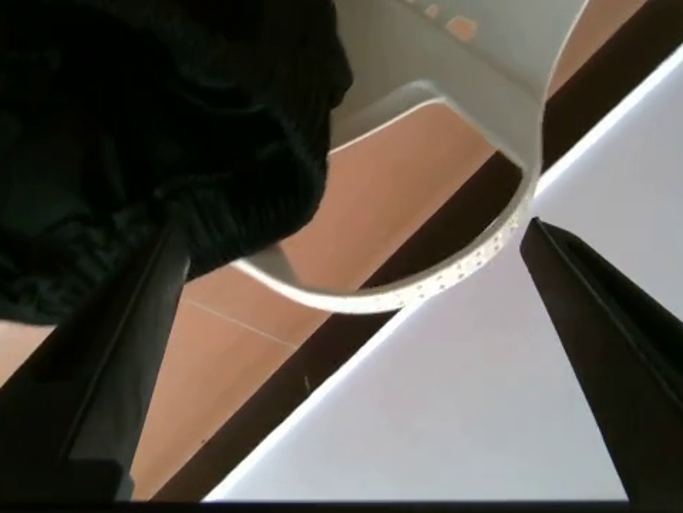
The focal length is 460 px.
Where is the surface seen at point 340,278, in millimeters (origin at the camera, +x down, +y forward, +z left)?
(31, 657, 1)

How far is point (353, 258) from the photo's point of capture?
2.127ft

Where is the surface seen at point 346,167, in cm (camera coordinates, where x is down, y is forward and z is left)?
(-10.9, 56.4, -0.6)

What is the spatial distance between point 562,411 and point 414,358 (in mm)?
191

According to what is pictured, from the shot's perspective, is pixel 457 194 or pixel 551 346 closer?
pixel 551 346

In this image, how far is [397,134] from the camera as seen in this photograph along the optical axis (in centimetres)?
55.8

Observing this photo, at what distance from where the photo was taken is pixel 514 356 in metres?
0.511

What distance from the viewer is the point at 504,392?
1.645ft

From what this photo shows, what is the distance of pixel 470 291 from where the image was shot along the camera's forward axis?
1.913 feet

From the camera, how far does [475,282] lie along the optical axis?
57.9 centimetres

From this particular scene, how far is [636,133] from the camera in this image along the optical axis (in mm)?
520

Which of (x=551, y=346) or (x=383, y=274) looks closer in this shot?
(x=551, y=346)

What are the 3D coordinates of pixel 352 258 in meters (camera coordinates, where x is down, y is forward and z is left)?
(0.003, 0.648, -0.014)

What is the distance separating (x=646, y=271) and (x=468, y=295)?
0.190 metres

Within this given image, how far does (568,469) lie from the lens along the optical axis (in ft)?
1.410

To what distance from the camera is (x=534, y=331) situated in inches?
19.96

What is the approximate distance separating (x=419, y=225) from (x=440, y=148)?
0.111 meters

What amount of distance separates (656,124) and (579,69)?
12.2 centimetres

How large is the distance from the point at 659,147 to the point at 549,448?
0.331 metres

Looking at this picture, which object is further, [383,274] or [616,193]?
[383,274]

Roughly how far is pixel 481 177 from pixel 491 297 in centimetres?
16.4
